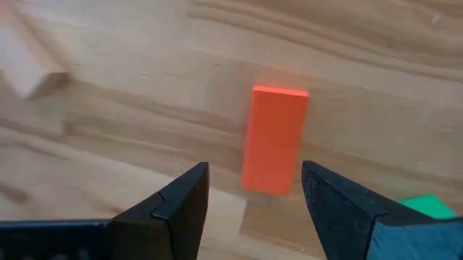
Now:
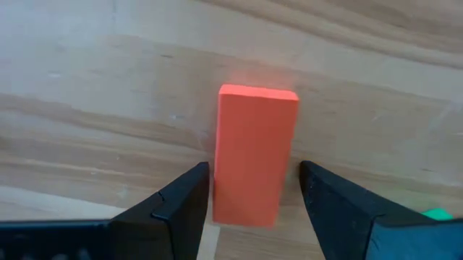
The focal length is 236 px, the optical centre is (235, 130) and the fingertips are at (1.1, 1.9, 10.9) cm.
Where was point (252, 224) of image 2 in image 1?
[272, 195]
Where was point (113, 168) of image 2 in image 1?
[172, 145]
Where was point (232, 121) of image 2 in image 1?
[261, 109]
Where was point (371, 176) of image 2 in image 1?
[369, 162]
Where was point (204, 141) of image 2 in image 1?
[239, 127]
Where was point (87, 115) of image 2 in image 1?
[157, 104]
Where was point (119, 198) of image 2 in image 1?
[174, 170]
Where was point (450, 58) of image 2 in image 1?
[431, 71]
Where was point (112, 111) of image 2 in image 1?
[175, 102]
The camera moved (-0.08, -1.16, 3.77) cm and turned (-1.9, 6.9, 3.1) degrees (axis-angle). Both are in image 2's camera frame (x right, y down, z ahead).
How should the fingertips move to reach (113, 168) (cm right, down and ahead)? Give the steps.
In image 1: (172, 145)
Lens distortion: small
Without the rotation = (172, 145) rotated by (1.9, -6.9, -3.1) degrees = (141, 142)
Parallax in x = 141 - 113 = 28 px
Pixels from centre = 141 - 235 = -94 px
Depth = (focal length * move right - pixels from centre * move ahead) / parallax = (236 * (-0.08) - (-94) * 3.77) / 28 = (-18.88 - (-354.38)) / 28 = 335.5 / 28 = 12.0 cm
Right of the camera = (x - centre x) * depth / focal length = (113 - 235) * 12.0 / 236 = -6.2 cm
Down from the camera = (y - centre y) * depth / focal length = (168 - 130) * 12.0 / 236 = 1.9 cm
Offset = (right, down, depth) - fingertips = (-6.2, 1.9, 12.0) - (1.1, 1.9, 10.9) = (-7.3, 0.0, 1.1) cm
Is that point where the fingertips would close? no
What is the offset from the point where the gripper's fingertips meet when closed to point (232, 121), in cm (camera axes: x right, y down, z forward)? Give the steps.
In image 1: (261, 109)
Lens distortion: small
Without the rotation = (261, 109) rotated by (1.9, -6.9, -3.1) degrees = (231, 101)
Parallax in y = 101 - 121 = -20 px
Pixels from centre = 101 - 130 = -29 px
Depth = (focal length * move down - pixels from centre * move ahead) / parallax = (236 * (-1.16) - (-29) * 3.77) / (-20) = (-273.76 - (-109.33)) / (-20) = -164.43 / (-20) = 8.2 cm
Right of the camera = (x - centre x) * depth / focal length = (232 - 235) * 8.2 / 236 = -0.1 cm
Down from the camera = (y - centre y) * depth / focal length = (121 - 130) * 8.2 / 236 = -0.3 cm
Offset = (right, down, depth) - fingertips = (-0.1, -0.3, 8.2) - (1.1, 1.9, 10.9) = (-1.2, -2.2, -2.7) cm
Is that point where the fingertips would close? no
